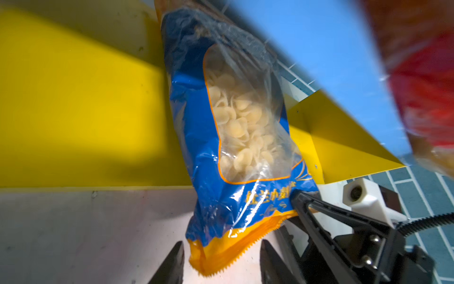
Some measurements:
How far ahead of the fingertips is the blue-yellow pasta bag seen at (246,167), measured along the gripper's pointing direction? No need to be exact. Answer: 4 centimetres
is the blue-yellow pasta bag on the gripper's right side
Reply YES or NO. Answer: YES
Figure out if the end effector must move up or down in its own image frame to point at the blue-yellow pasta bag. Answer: up
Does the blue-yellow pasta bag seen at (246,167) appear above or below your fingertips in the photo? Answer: above
